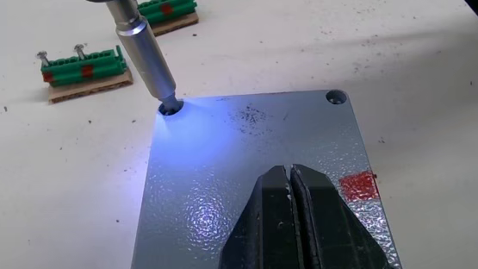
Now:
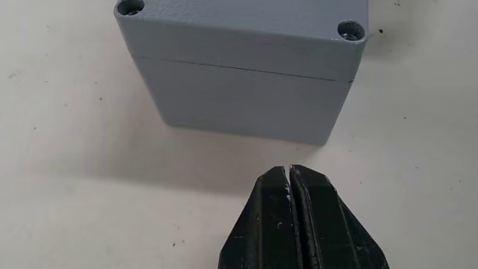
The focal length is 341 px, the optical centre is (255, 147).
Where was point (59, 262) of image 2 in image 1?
out of view
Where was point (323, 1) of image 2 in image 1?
hidden
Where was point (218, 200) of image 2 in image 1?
out of view
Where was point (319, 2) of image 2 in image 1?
hidden
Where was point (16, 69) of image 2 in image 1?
out of view
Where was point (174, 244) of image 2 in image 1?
out of view
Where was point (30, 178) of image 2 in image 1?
out of view
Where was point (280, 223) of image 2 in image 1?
on the gripper
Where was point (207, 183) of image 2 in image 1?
out of view
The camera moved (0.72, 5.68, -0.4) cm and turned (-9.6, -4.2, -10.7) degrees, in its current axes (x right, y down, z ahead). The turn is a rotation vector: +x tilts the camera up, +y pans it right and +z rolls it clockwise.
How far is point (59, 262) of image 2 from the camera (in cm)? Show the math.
Same point in image 1: out of view, so can't triangulate
Depth: about 11.6 cm
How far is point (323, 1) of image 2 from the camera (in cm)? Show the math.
Same point in image 1: hidden, so can't triangulate
Depth: about 9.4 cm
